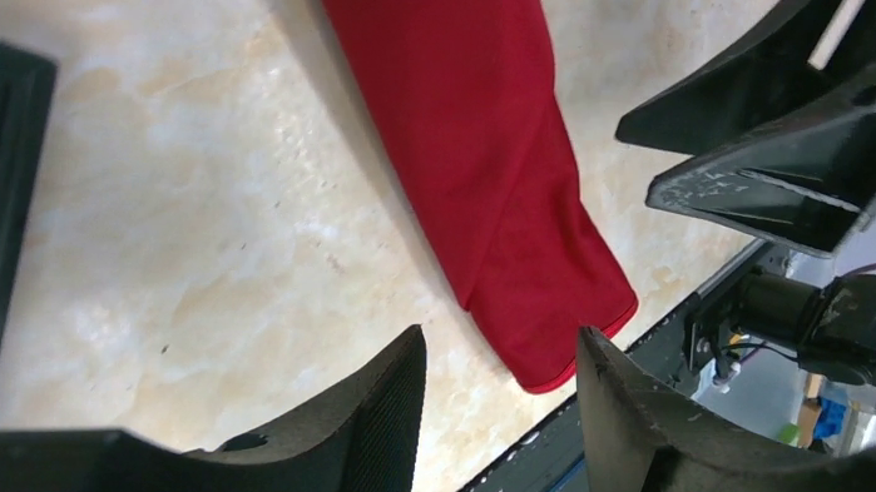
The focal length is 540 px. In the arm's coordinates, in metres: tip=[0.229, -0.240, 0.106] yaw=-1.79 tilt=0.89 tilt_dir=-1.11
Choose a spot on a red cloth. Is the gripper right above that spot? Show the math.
Red cloth: at (443, 29)
Spot straight below the gripper: (335, 259)
Offset right in the image ≈ 0.041 m
Offset up in the image ≈ 0.084 m
Image right, in the arm's axes = (cos(yaw), sin(yaw)) = (cos(-1.79), sin(-1.79)) = (-0.217, -0.976)
Image up, in the arm's axes = (-sin(yaw), cos(yaw)) = (0.976, -0.217)
Move = offset right × image right + offset up × image up = 0.041 × (-0.217, -0.976) + 0.084 × (0.976, -0.217) = (0.073, -0.058) m
Goal = tip + move = (0.229, -0.240) + (0.073, -0.058) = (0.302, -0.298) m
Distance to move = √(0.073² + (-0.058)²) = 0.093 m
Lined up (within 0.02 m)? 0.093 ≥ 0.02, so no
